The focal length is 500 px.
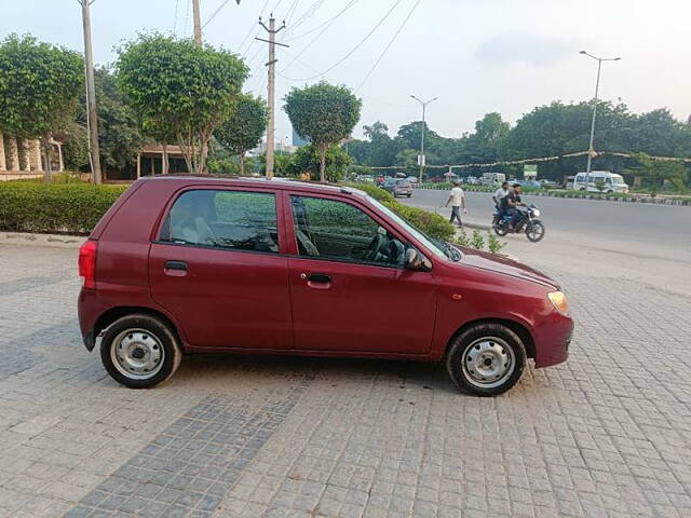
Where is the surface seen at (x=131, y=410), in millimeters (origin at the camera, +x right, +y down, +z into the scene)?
(-1556, 1101, 3623)

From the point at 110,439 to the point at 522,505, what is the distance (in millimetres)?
2543

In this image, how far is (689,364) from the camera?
16.2 feet

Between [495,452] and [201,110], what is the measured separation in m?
11.7

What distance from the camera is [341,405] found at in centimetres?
379

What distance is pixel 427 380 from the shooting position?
429 cm

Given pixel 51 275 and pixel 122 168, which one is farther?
pixel 122 168

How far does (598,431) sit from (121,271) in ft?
12.2

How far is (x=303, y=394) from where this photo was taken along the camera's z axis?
3.96 m

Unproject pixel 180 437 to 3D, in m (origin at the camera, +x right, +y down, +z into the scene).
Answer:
(-1.09, 1.18, 3.29)

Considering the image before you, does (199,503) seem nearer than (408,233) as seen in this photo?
Yes

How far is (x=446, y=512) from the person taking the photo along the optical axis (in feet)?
8.70

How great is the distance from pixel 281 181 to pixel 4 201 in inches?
375

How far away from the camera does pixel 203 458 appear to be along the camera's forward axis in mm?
3066

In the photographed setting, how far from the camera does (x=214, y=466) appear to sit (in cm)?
298

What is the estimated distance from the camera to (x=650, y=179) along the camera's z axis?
156 feet

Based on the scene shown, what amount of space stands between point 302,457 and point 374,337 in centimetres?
112

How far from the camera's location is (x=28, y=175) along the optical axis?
27734 millimetres

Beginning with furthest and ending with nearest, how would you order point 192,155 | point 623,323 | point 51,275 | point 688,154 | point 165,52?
point 688,154 → point 192,155 → point 165,52 → point 51,275 → point 623,323

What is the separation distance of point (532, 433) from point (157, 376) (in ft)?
9.40

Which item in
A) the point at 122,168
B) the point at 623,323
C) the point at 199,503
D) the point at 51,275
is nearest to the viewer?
the point at 199,503

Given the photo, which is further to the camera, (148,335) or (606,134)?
(606,134)

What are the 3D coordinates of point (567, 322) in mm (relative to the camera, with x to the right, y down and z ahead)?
(1759, 501, 3957)
